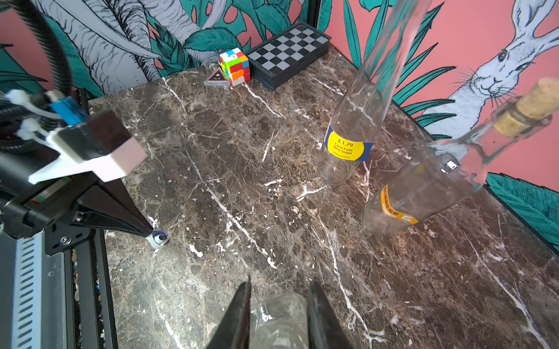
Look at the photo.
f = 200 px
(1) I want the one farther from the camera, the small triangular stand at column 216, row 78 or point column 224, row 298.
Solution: small triangular stand at column 216, row 78
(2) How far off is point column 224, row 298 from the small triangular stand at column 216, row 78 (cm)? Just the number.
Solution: 49.6
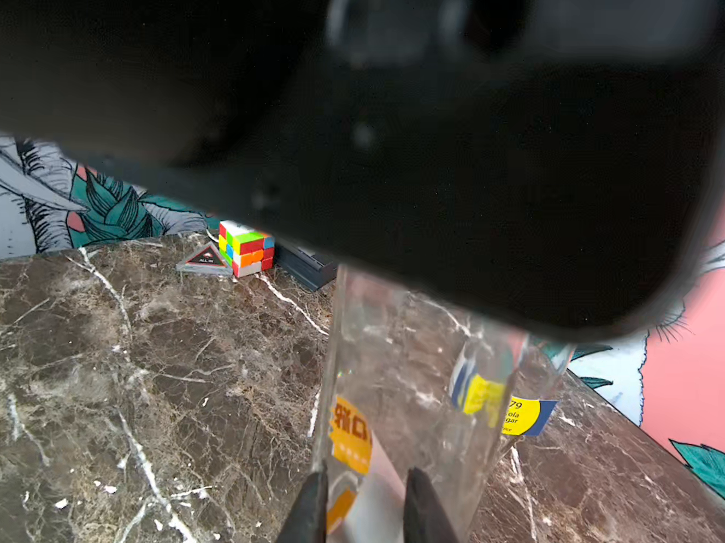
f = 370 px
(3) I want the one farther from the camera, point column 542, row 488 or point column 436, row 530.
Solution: point column 542, row 488
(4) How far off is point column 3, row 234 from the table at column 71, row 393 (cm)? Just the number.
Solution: 27.2
